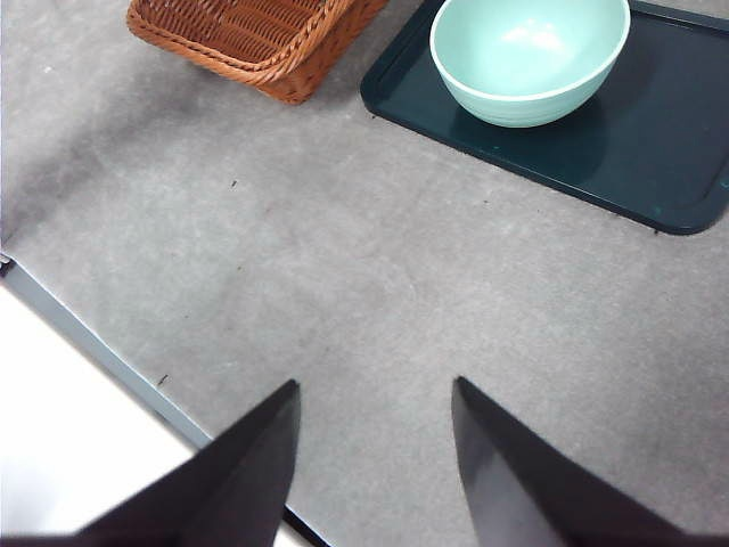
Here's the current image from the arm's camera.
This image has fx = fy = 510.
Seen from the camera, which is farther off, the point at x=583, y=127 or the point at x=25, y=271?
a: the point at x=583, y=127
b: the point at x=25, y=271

b

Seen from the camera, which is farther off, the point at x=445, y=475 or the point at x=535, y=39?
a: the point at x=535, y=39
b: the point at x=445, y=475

a

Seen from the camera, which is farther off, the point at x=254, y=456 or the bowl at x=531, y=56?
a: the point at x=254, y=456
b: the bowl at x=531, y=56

b

